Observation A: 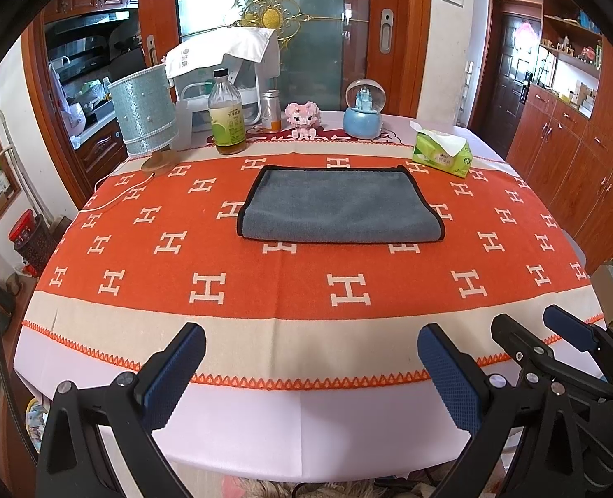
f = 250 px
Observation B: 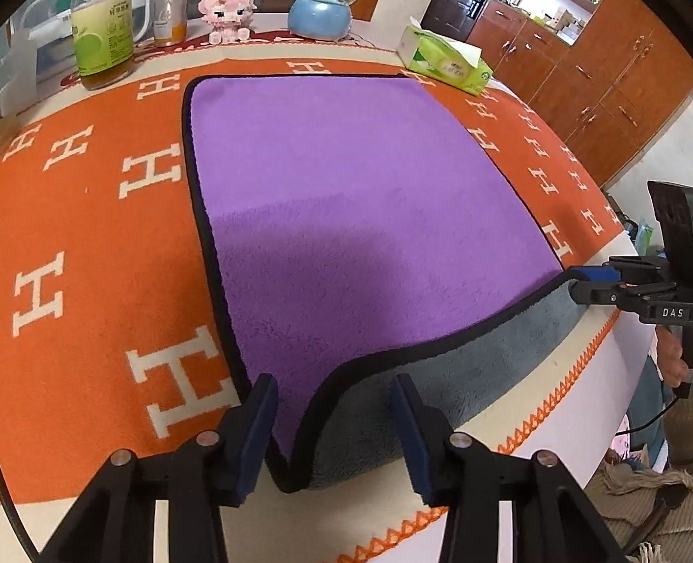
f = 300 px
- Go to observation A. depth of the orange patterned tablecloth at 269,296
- approximately 29.4 centimeters
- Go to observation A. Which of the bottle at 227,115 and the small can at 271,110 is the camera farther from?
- the small can
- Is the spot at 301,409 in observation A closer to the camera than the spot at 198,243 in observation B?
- no
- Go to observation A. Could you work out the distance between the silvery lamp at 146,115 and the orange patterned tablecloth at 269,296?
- approximately 44.0 centimeters
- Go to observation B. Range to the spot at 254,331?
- approximately 13.9 centimeters
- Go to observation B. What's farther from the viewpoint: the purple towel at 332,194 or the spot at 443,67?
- the spot at 443,67
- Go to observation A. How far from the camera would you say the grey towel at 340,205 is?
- approximately 38.8 centimeters
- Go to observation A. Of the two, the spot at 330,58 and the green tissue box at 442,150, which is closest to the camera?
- the green tissue box at 442,150
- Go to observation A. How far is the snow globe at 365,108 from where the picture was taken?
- approximately 54.1 centimeters
